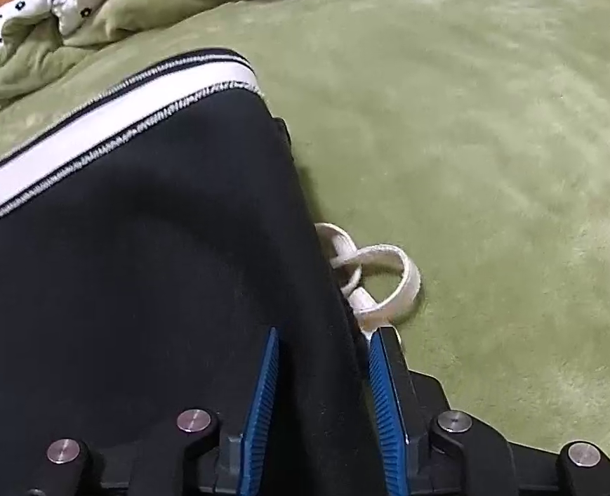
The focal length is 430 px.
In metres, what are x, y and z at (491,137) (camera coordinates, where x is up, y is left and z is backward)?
(0.062, -0.106, -0.224)

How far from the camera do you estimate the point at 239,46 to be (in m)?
0.45

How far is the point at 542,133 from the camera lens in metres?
0.21

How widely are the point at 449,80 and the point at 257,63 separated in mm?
204

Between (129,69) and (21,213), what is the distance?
0.41 m

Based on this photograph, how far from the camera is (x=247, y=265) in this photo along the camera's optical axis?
155 millimetres

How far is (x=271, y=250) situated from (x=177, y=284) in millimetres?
41

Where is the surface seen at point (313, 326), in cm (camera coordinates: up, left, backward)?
(-2.5, -0.3, -13.5)

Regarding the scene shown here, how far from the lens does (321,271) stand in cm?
14.8

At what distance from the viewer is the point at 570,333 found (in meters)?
0.14

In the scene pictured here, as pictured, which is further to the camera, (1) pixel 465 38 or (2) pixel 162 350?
(1) pixel 465 38

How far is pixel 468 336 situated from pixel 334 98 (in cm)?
21.5

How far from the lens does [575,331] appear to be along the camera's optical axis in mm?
138

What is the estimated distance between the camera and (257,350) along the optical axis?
11.0cm

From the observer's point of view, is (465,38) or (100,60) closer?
(465,38)

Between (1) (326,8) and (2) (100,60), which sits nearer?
(1) (326,8)

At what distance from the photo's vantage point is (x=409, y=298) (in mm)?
165

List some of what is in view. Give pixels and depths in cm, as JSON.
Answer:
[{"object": "pants", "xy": [120, 313], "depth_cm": 16.3}, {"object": "green bed", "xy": [597, 208], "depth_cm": 16.9}, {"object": "white drawstring", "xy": [380, 278], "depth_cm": 18.3}]
